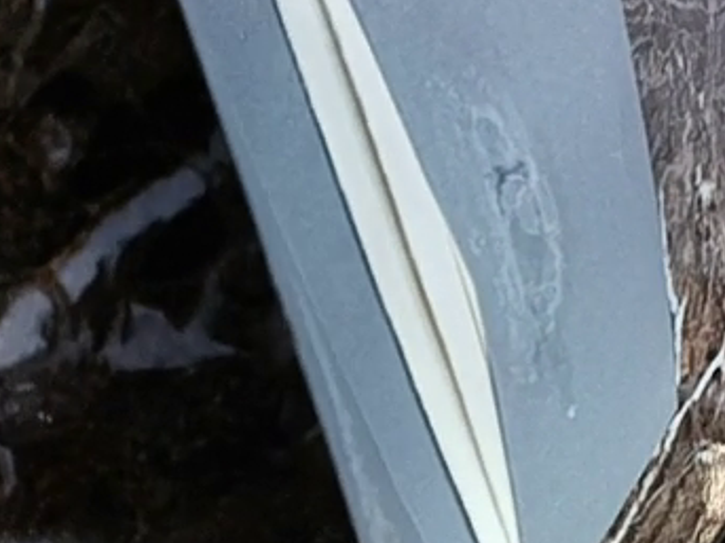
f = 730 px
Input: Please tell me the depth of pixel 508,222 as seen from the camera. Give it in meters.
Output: 0.142 meters
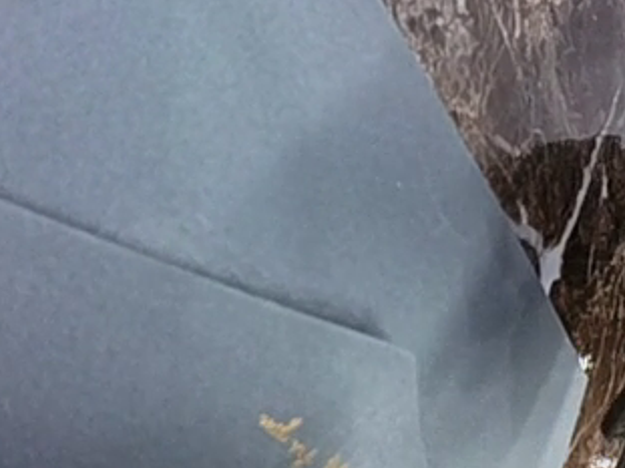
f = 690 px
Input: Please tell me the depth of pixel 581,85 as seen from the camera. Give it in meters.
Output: 0.210 meters
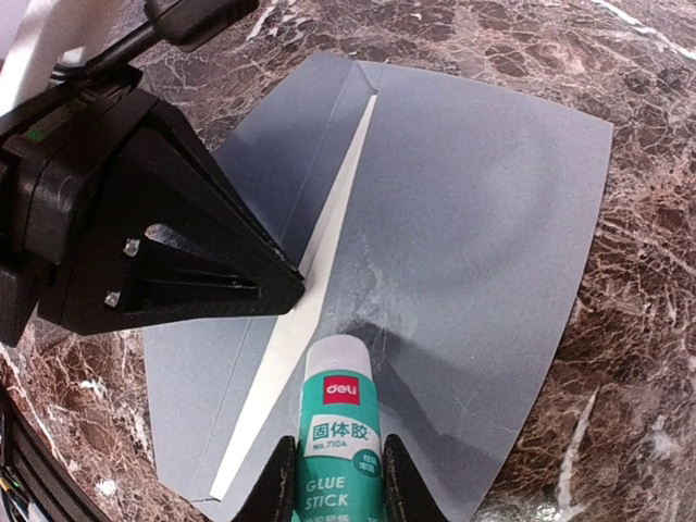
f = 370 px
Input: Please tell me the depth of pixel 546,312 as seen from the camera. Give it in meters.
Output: 0.109 meters
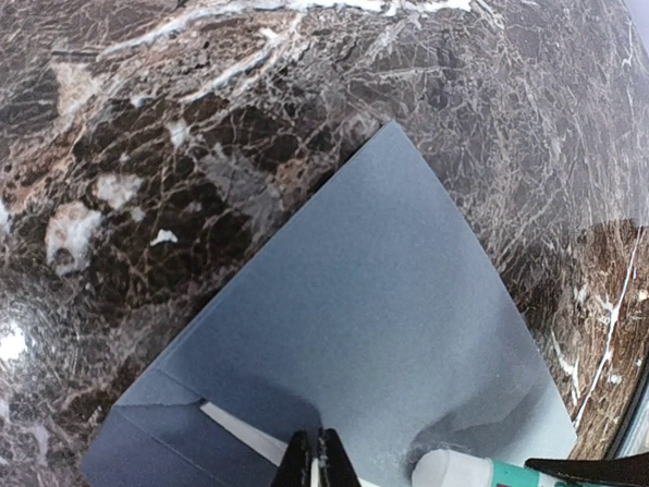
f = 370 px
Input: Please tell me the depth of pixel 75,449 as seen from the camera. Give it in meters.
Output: 0.068 meters
